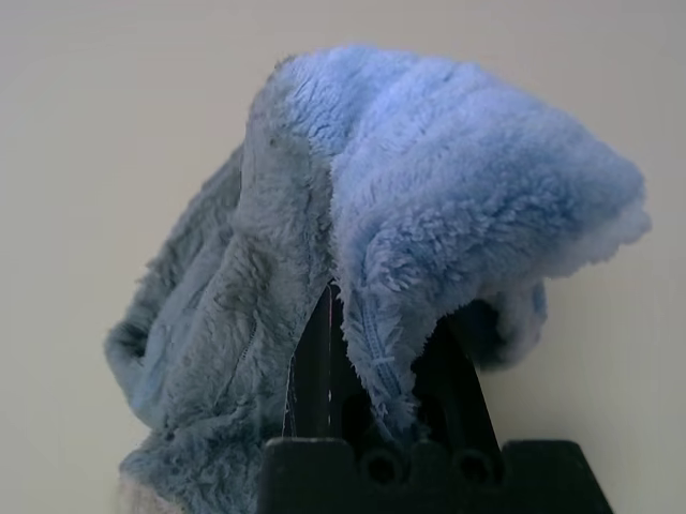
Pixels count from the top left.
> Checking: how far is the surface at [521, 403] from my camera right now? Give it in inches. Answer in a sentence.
It's about 6.8 inches away.
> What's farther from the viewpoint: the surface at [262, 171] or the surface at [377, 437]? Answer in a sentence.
The surface at [262, 171] is further away.
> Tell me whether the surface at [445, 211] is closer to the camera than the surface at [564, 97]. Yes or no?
yes
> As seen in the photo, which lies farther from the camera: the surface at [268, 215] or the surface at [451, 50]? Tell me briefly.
The surface at [451, 50].
